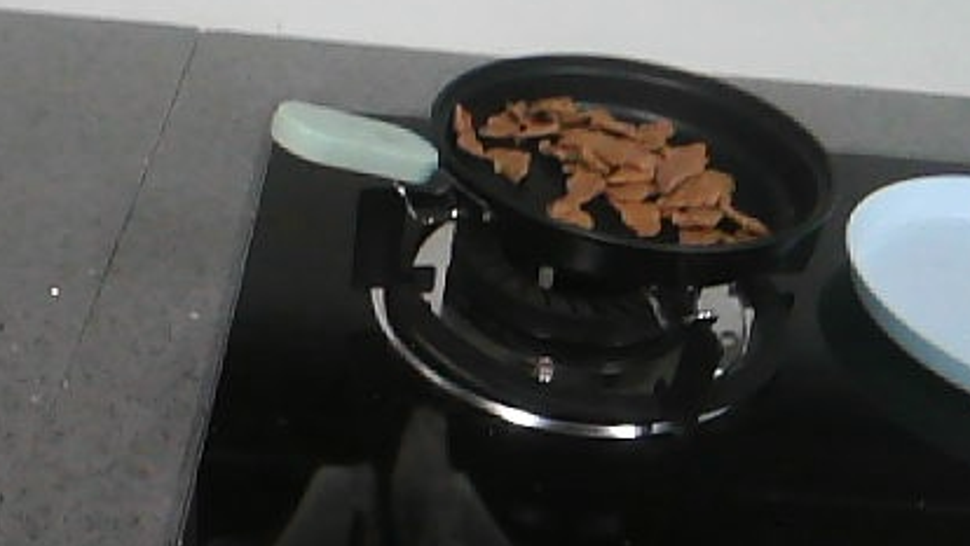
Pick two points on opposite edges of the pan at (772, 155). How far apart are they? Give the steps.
Actual span ≈ 21.9 cm
Edge pixels: (272, 121), (831, 201)
Apparent span = √((831 − 272)² + (201 − 121)²) = 565 px
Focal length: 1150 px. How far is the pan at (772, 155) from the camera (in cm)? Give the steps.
Depth = focal length × actual span ÷ apparent span = 1150 × 21.9 ÷ 565 = 44.6 cm
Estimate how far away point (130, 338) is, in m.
0.48
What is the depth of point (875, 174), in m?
0.65
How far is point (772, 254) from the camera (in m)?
0.42
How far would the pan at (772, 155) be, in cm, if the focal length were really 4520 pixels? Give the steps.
Depth = focal length × actual span ÷ apparent span = 4520 × 21.9 ÷ 565 = 175.2 cm
